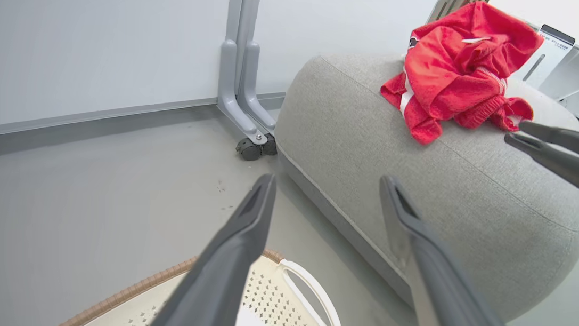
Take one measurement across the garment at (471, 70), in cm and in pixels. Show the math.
True size ~ 19.7 cm
Edges: (386, 83), (525, 62)
Size in the image = sqrt((525 - 386)**2 + (83 - 62)**2) = 141 px
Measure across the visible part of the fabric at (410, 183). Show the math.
True size ~ 52.5 cm
Edges: (287, 92), (553, 289)
Size in the image = sqrt((553 - 287)**2 + (289 - 92)**2) = 331 px
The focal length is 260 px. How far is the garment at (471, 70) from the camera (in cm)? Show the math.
Depth = focal length * true size / size in the image = 260 * 19.7 / 141 = 36.3 cm
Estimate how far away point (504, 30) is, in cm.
38.3
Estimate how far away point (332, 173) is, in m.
0.480
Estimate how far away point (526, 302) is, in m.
0.338
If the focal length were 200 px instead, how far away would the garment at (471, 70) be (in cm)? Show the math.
Depth = focal length * true size / size in the image = 200 * 19.7 / 141 = 27.9 cm
